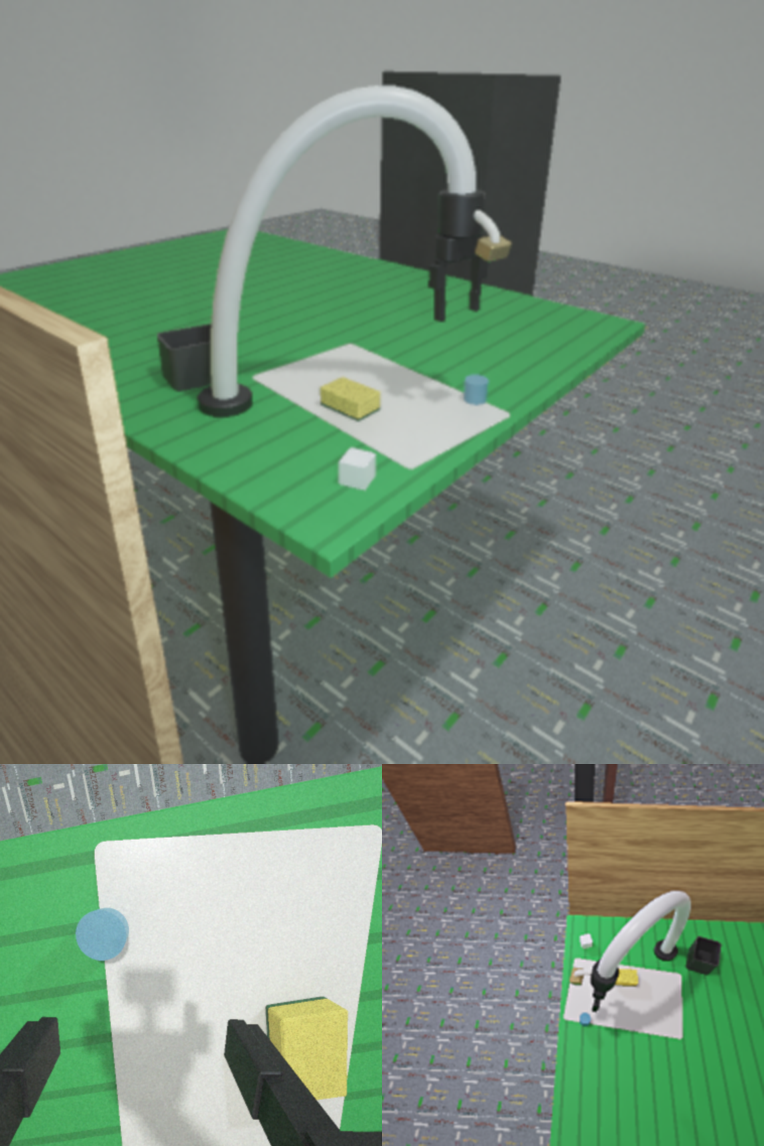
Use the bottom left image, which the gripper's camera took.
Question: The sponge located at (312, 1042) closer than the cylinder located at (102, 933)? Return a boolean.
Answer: false

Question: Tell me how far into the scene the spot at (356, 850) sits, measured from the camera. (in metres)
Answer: Depth: 0.276 m.

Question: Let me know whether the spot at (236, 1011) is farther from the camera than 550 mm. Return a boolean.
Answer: false

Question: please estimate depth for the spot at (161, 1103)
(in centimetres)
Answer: The spot at (161, 1103) sits about 30.2 cm away.

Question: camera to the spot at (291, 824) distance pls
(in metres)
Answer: It's roughly 0.265 m from the lens.

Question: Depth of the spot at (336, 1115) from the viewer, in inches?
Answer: Roughly 13.2 in from the viewpoint.

